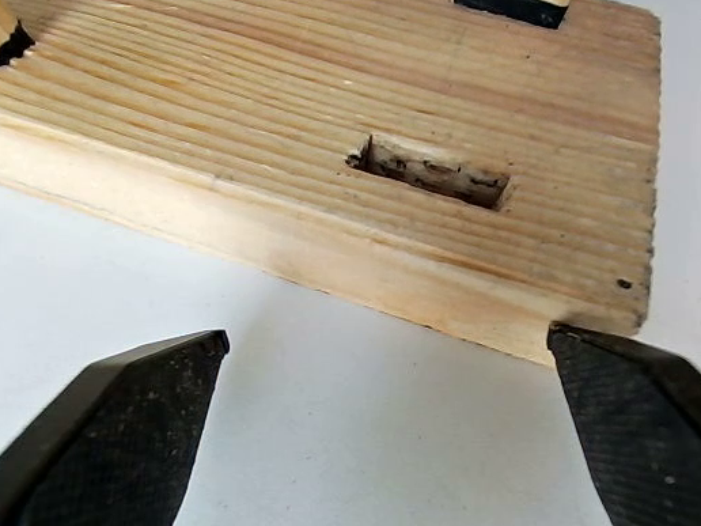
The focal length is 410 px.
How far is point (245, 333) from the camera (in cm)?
11.4
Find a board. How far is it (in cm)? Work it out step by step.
Location: (431, 161)
Endpoints: (30, 49), (653, 200)
Apparent size = sqrt((653 - 30)**2 + (200 - 49)**2) = 641 px
Physical size ~ 17.6 cm
Depth = focal length * physical size / apparent size = 410 * 17.6 / 641 = 11.3 cm
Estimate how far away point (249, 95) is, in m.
0.110
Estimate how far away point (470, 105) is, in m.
0.112
